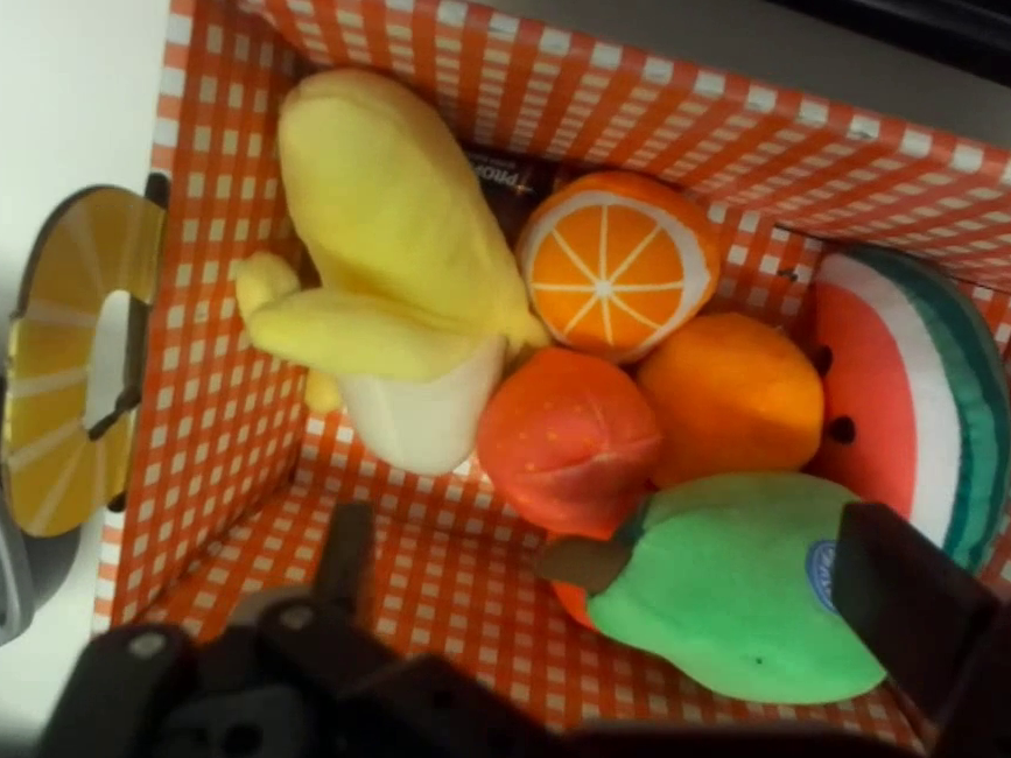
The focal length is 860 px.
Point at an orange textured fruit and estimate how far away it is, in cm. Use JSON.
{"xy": [620, 254], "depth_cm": 22.7}
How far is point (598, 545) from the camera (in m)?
0.210
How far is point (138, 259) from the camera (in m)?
0.178
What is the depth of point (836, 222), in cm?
23.0
